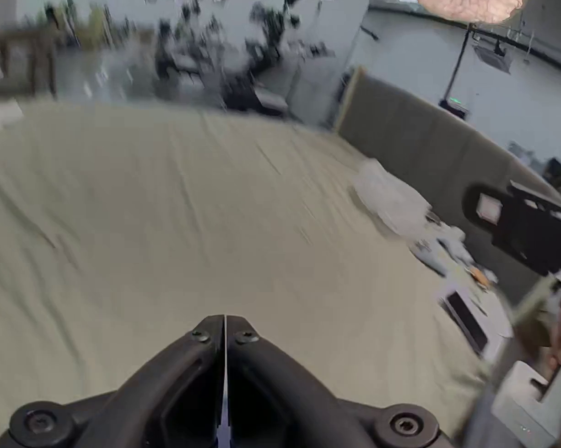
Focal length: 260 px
> Is the distance from the camera to pixel (67, 382) greater than the distance to pixel (61, 191)? Yes or no?
No.
> Please compute the straight-line distance between pixel (382, 1) and pixel (335, 165).
879.3 cm.
> Can you tell how far pixel (382, 1) is from the camera?
575.0 cm.
> how far between pixel (61, 191) and pixel (191, 237)
25.6 cm.
> I'm checking: pixel (392, 90) further than 140 cm from the camera? Yes or no?
No.
> What distance is pixel (291, 53) from the camera at?
228.0 cm.
> What's the depth to pixel (191, 237)?
38.8 cm.
